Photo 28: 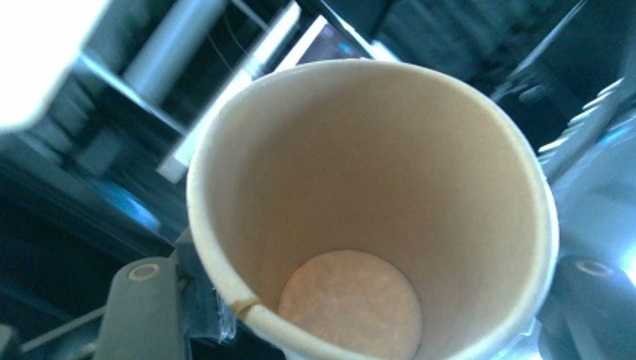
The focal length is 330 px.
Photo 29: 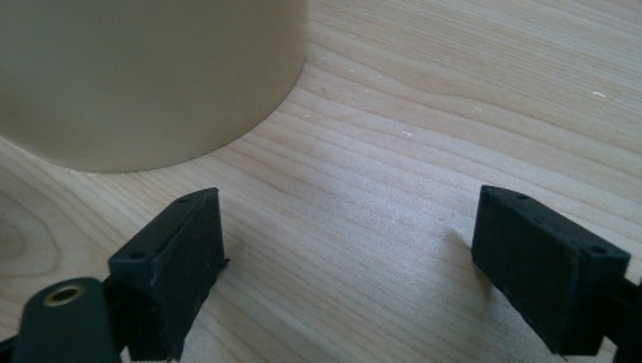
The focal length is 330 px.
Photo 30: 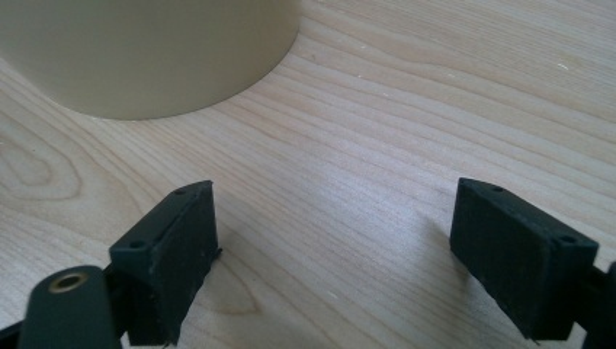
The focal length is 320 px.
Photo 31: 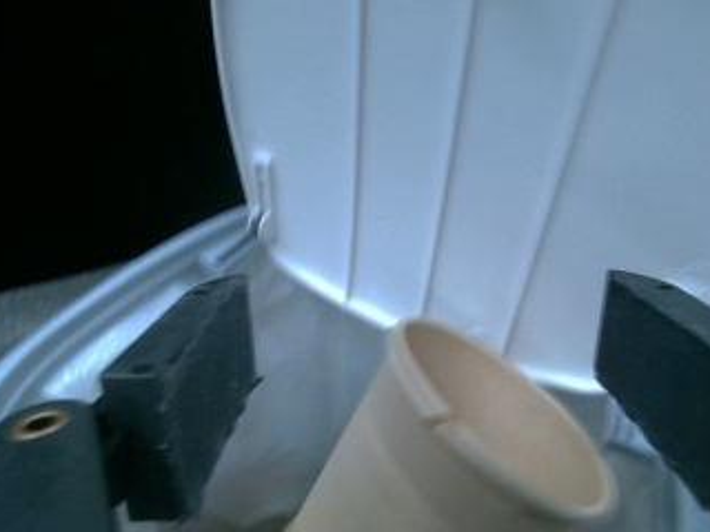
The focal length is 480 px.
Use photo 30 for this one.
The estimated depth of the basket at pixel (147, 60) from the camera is 10cm.
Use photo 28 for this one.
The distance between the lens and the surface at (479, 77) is 249cm.
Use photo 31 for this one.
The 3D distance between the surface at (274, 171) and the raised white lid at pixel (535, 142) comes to 10cm.
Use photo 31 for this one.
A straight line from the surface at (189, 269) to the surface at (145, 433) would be 12cm long.
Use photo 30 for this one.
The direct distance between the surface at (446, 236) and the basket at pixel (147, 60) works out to 11cm.
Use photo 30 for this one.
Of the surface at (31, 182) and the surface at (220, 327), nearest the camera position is the surface at (220, 327).
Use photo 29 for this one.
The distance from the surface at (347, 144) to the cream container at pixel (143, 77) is 7cm.
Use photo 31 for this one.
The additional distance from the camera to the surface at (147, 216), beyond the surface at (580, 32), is 117cm.
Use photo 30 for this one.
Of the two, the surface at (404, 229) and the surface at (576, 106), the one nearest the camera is the surface at (404, 229).
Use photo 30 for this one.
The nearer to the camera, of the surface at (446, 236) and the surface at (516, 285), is the surface at (516, 285).
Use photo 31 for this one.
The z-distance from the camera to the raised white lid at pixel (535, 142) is 13cm.
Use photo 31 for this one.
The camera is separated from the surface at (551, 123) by 13cm.
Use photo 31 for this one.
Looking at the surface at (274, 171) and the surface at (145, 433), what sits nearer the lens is the surface at (145, 433).
